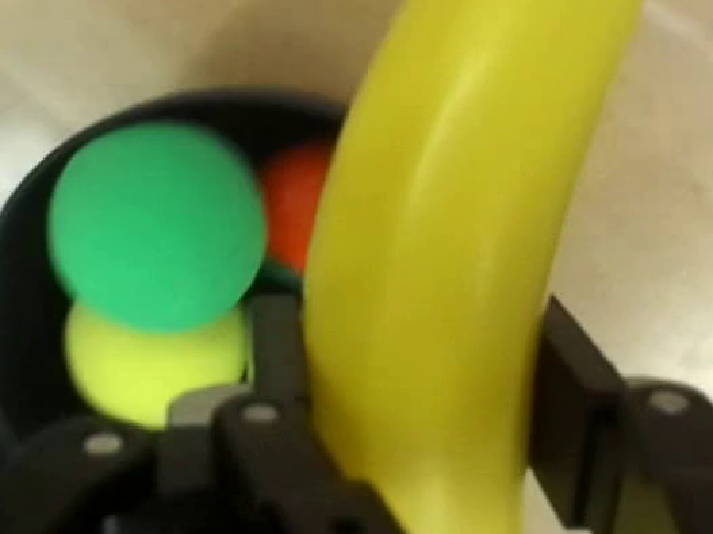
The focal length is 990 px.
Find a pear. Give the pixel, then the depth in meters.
not in the image
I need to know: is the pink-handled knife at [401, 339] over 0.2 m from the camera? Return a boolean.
not in frame
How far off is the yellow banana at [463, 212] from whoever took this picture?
0.141 m
